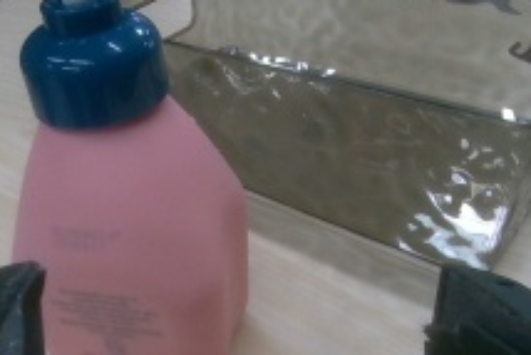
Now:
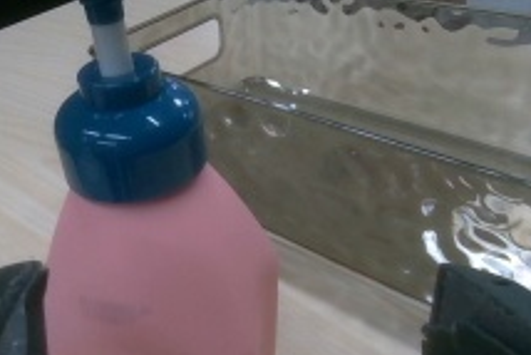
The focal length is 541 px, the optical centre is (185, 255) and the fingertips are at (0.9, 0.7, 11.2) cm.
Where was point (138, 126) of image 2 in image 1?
[100, 51]
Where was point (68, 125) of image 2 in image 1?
[33, 55]
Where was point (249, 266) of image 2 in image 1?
[214, 197]
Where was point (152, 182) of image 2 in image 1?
[115, 108]
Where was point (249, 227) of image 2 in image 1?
[214, 160]
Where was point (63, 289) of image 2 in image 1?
[35, 219]
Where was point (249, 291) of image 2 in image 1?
[214, 220]
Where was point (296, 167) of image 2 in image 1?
[268, 124]
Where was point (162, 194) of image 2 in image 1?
[125, 121]
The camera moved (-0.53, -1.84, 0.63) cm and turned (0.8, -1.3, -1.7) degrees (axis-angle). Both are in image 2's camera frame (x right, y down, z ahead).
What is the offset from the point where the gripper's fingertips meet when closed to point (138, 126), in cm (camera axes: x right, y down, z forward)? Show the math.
Same point in image 1: (100, 51)
Lens distortion: small
Corrected for the turn = (100, 51) rotated by (-0.8, 1.3, 1.7) degrees = (119, 58)
Shift in y = 58 − 126 = -68 px
Pixels from centre = 58 − 255 = -197 px
Depth = (focal length × move down − pixels from centre × move ahead) / shift = (541 × (-1.84) − (-197) × 0.63) / (-68) = (-995.44 − (-124.11)) / (-68) = -871.33 / (-68) = 12.8 cm
Right of the camera = (x − centre x) × depth / focal length = (138 − 185) × 12.8 / 541 = -1.1 cm
Down from the camera = (y − centre y) × depth / focal length = (126 − 255) × 12.8 / 541 = -3.1 cm
Offset = (right, down, depth) − fingertips = (-1.1, -3.1, 12.8) − (0.9, 0.7, 11.2) = (-2.0, -3.8, 1.6) cm
Would closing now pinch that exact spot? no
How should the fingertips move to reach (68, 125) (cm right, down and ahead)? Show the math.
Same point in image 1: (33, 55)
Lens distortion: small
Corrected for the turn = (33, 55) rotated by (-0.8, 1.3, 1.7) degrees = (53, 61)
Shift in y = 61 − 125 = -64 px
Pixels from centre = 61 − 255 = -194 px
Depth = (focal length × move down − pixels from centre × move ahead) / shift = (541 × (-1.84) − (-194) × 0.63) / (-64) = (-995.44 − (-122.22)) / (-64) = -873.22 / (-64) = 13.6 cm
Right of the camera = (x − centre x) × depth / focal length = (68 − 185) × 13.6 / 541 = -2.9 cm
Down from the camera = (y − centre y) × depth / focal length = (125 − 255) × 13.6 / 541 = -3.3 cm
Offset = (right, down, depth) − fingertips = (-2.9, -3.3, 13.6) − (0.9, 0.7, 11.2) = (-3.8, -4.0, 2.4) cm
Would closing now pinch that exact spot? no
